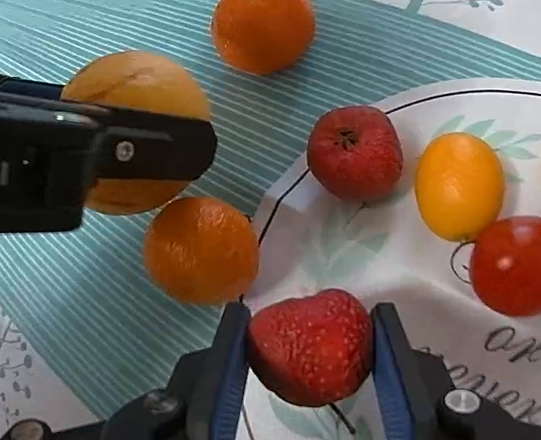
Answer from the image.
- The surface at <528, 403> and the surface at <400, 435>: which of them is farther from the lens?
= surface at <528, 403>
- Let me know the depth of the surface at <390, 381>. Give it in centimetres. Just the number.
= 9.3
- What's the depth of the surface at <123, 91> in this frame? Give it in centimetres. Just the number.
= 12.1
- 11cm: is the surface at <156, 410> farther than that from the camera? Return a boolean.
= False
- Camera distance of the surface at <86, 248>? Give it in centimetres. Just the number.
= 19.8
